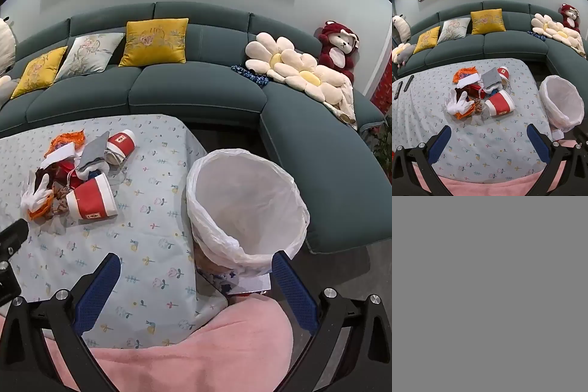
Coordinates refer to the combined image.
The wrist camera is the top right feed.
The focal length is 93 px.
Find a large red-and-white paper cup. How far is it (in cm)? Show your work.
Position in the image: (500, 104)
Opposite edges: (494, 94), (504, 113)
Span in the image = √((504 − 494)² + (113 − 94)²) = 21 px
Physical span ≈ 7.4 cm
Depth = focal length × physical span / span in the image = 93 × 7.4 / 21 = 32.8 cm
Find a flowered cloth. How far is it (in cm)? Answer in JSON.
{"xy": [472, 143], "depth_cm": 27.2}
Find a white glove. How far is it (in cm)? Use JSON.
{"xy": [461, 104], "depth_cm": 31.9}
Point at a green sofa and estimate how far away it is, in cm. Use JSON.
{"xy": [488, 43], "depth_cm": 80.4}
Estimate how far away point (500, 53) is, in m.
0.821
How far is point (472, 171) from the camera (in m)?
0.215
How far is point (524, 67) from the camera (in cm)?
46.1
